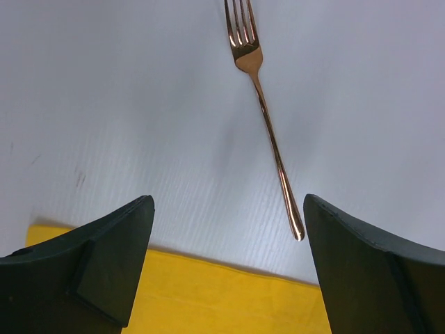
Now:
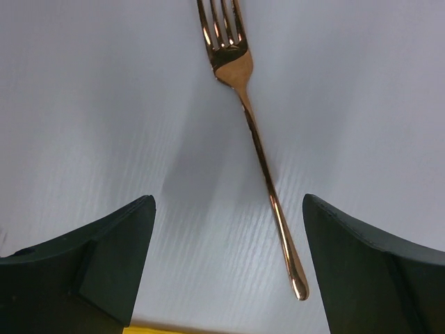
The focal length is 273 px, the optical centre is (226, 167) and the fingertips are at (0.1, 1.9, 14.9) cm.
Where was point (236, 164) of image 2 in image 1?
[249, 138]
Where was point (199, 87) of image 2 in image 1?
[224, 73]
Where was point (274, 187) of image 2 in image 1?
[281, 160]
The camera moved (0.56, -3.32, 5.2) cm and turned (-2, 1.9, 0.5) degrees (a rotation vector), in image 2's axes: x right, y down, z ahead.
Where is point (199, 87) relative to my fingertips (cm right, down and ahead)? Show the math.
In image 1: (224, 73)
Lens distortion: small
With the camera's turn undone = (224, 73) rotated by (2, -1.9, -0.5) degrees = (214, 62)
Parallax in y = 62 - 87 = -25 px
Pixels from centre = 62 - 167 = -105 px
Depth = (focal length * move down - pixels from centre * move ahead) / parallax = (273 * (-3.32) - (-105) * 5.2) / (-25) = (-906.36 - (-546)) / (-25) = -360.36 / (-25) = 14.4 cm
Right of the camera = (x - centre x) * depth / focal length = (199 - 226) * 14.4 / 273 = -1.4 cm
Down from the camera = (y - centre y) * depth / focal length = (87 - 167) * 14.4 / 273 = -4.2 cm
Offset = (right, down, depth) - fingertips = (-1.4, -4.2, 14.4) - (0.1, 1.9, 14.9) = (-1.5, -6.1, -0.5) cm
Would the fingertips close on that exact spot? no
